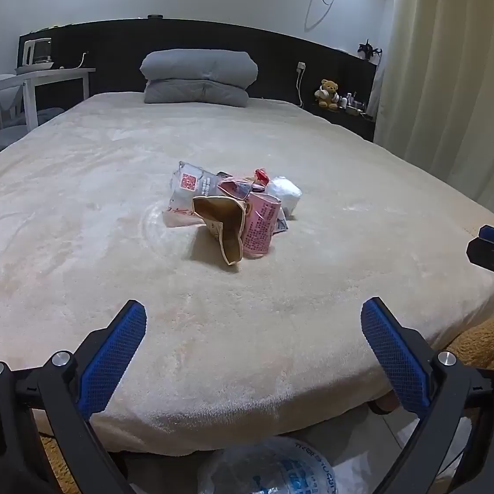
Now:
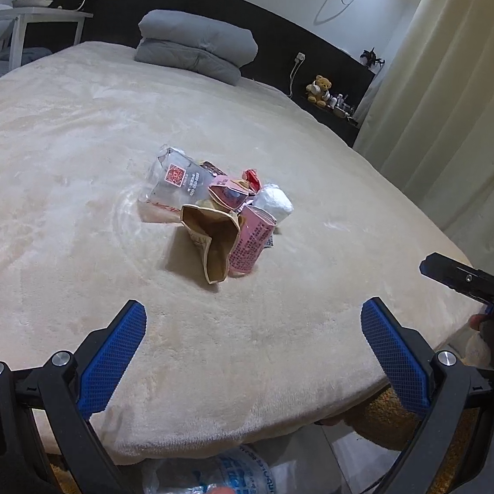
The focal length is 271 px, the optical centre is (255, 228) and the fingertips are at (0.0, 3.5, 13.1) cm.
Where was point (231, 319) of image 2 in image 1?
[253, 294]
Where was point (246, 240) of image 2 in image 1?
[256, 221]
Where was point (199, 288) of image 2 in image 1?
[221, 271]
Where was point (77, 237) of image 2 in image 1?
[110, 244]
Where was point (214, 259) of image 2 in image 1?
[232, 246]
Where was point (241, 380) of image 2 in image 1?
[267, 348]
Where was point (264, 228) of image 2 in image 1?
[269, 207]
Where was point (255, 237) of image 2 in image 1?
[263, 217]
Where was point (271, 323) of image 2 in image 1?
[291, 293]
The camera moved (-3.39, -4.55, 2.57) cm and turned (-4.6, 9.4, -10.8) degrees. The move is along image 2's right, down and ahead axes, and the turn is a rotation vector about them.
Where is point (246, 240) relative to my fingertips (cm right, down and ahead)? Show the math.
Same point in image 1: (256, 221)
Lens distortion: small
Without the rotation = (256, 221) rotated by (4.6, -9.4, 10.8) degrees = (215, 195)
Shift in y = 195 - 240 = -45 px
Pixels from centre = 195 - 228 = -33 px
Depth = (focal length · move down - pixels from centre · move ahead) / shift = (271 · (-4.55) - (-33) · 2.57) / (-45) = (-1233.05 - (-84.81)) / (-45) = -1148.24 / (-45) = 25.5 cm
Right of the camera = (x - centre x) · depth / focal length = (246 - 255) · 25.5 / 271 = -0.8 cm
Down from the camera = (y - centre y) · depth / focal length = (240 - 228) · 25.5 / 271 = 1.1 cm
From the fingertips = (right, down, depth) - fingertips = (-0.8, 1.1, 25.5) - (0.0, 3.5, 13.1) = (-0.8, -2.4, 12.4) cm
If I closed now, would that point be between the fingertips? no
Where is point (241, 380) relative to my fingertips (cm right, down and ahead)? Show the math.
Same point in image 1: (267, 348)
Lens distortion: too large to triangulate
Depth by eye ≈ 20.8 cm
Right of the camera ≈ -1.2 cm
Down from the camera ≈ 13.1 cm
From the fingertips = (right, down, depth) - fingertips = (-1.2, 13.1, 20.8) - (0.0, 3.5, 13.1) = (-1.2, 9.6, 7.7) cm
If I closed now, would that point be between the fingertips? no
